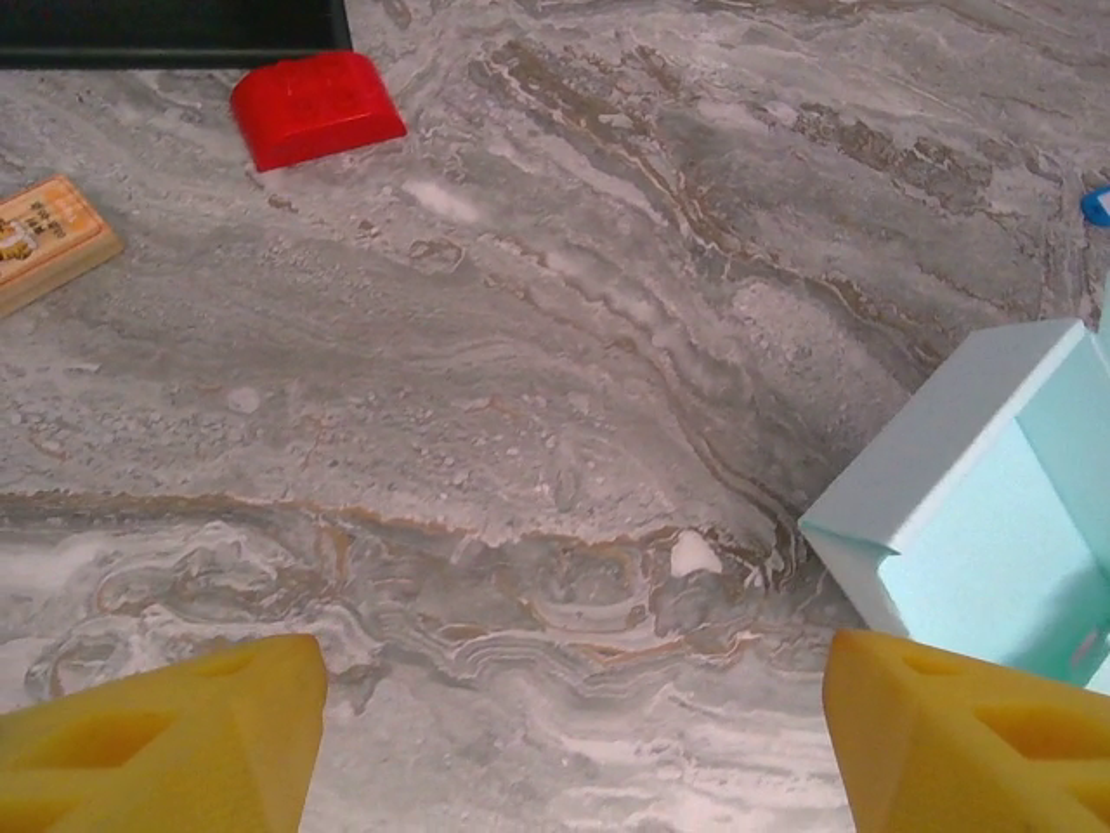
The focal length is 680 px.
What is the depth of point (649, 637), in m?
0.257
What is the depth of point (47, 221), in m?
0.233
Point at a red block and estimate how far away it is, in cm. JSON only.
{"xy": [318, 108], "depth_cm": 26.7}
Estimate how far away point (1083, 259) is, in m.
0.374
